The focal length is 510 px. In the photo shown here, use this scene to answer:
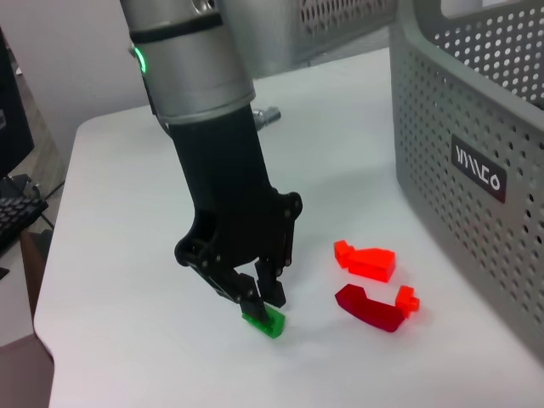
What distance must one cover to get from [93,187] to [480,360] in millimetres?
428

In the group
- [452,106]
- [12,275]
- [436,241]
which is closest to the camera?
[452,106]

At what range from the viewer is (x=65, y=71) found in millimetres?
720

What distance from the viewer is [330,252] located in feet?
1.393

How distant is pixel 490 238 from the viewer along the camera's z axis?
0.310 m

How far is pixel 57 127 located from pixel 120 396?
0.525m

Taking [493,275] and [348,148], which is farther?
[348,148]

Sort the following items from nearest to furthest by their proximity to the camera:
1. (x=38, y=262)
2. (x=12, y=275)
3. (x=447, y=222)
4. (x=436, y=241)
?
(x=447, y=222)
(x=436, y=241)
(x=12, y=275)
(x=38, y=262)

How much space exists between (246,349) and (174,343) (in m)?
0.055

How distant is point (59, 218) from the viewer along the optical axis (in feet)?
1.750

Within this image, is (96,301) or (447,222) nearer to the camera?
(447,222)

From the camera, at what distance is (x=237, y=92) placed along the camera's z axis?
26.5cm

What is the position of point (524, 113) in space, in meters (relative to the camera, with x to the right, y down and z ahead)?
(0.113, -0.042, 0.238)

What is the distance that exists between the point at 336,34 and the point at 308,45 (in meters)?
0.023

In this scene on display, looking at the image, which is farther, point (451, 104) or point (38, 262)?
point (38, 262)

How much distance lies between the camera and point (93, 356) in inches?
14.83

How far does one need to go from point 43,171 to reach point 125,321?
1901mm

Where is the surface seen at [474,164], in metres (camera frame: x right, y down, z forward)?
(0.114, -0.024, 0.300)

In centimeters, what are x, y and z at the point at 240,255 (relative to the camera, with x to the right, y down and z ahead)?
(-2.2, 2.9, 30.3)

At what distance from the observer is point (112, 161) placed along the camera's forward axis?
0.613 metres

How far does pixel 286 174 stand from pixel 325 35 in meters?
0.251

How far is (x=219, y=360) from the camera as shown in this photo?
35.5 centimetres

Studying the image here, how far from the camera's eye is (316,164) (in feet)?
1.753
